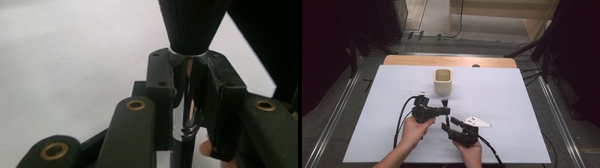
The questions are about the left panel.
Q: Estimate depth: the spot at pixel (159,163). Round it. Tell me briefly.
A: 22 cm.
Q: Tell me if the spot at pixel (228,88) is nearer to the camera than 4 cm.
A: No
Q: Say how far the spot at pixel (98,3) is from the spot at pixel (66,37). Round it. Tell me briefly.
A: approx 6 cm
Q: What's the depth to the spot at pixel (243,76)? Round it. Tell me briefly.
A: About 40 cm from the camera.
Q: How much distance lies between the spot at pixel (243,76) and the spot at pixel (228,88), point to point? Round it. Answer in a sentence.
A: I get 35 cm.
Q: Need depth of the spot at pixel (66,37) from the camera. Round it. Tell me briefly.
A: 21 cm or so.
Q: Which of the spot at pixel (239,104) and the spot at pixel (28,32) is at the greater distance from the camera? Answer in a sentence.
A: The spot at pixel (28,32) is deeper.
